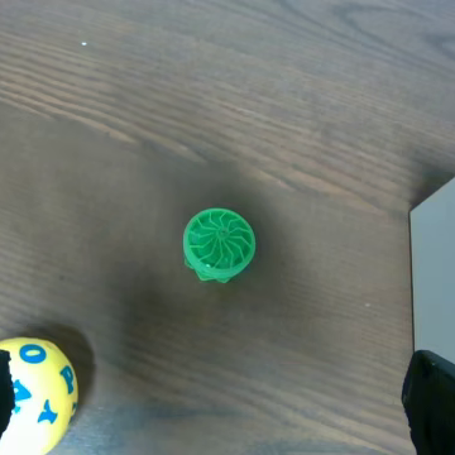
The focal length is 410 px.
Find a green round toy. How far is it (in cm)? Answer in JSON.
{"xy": [218, 235], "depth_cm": 29.3}
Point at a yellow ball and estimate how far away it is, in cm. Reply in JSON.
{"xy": [43, 378], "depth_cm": 21.1}
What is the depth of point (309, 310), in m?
0.31
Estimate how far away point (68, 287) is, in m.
0.29
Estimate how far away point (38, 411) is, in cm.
20.4
